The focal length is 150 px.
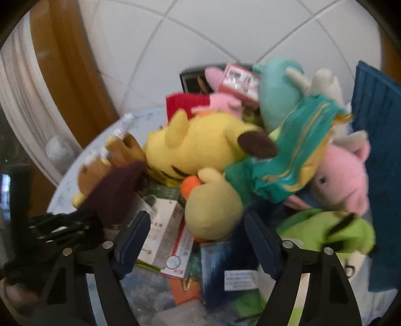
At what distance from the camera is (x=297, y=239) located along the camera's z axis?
10.5 centimetres

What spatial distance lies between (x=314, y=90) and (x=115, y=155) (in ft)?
1.161

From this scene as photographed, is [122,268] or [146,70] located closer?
[122,268]

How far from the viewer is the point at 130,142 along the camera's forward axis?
0.959ft

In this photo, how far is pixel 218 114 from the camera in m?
0.248

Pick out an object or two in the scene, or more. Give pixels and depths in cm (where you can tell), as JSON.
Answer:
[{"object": "blue container", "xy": [380, 150]}, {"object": "pale yellow duck", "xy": [213, 200], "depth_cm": 18.3}, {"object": "pink pig", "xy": [343, 172]}]

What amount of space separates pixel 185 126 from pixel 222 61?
1.489 ft

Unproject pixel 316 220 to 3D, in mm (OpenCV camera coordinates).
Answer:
(107, 43, 102)

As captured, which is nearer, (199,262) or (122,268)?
(122,268)

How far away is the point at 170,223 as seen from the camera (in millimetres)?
222

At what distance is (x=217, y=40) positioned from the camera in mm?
430

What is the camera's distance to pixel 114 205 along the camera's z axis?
188 millimetres

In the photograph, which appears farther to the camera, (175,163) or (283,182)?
(175,163)

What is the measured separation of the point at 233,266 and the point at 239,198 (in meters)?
0.092

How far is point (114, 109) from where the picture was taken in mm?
757

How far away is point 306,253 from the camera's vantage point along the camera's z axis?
6.0 cm

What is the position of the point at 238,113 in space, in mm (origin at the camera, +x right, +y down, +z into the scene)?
(94, -135, 332)

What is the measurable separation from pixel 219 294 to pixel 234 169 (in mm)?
182
